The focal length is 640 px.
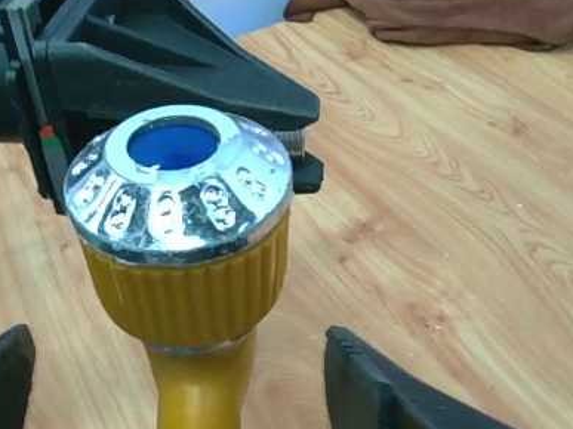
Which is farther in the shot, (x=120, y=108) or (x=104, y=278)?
(x=120, y=108)

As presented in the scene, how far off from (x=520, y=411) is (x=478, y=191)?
18.8 centimetres

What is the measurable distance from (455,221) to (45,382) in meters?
0.305

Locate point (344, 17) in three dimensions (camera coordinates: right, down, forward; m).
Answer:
(0.060, -0.215, 0.726)

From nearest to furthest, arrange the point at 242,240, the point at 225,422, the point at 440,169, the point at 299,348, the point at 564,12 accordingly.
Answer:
the point at 242,240, the point at 225,422, the point at 299,348, the point at 440,169, the point at 564,12

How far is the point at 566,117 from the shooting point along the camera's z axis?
569 millimetres

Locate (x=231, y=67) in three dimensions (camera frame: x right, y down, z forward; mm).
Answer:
(-18, -47, 207)

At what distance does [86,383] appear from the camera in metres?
0.377

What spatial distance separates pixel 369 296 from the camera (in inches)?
16.78

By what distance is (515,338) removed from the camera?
0.400 metres

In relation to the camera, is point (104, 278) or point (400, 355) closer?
point (104, 278)

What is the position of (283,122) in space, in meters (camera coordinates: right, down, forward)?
(-0.002, -0.027, 0.194)

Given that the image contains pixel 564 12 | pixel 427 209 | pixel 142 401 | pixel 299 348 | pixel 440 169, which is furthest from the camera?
pixel 564 12

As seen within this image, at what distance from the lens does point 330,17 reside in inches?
28.65

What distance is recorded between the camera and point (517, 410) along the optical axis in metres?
0.363

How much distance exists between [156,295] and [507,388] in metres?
0.323

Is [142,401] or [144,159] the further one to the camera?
[142,401]

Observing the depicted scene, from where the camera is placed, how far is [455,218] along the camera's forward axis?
482 millimetres

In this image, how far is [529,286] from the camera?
43.1 cm

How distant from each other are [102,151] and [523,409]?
327 mm

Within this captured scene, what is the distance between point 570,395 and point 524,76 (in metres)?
0.341

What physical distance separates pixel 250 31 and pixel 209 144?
0.641 metres

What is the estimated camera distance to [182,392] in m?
0.116
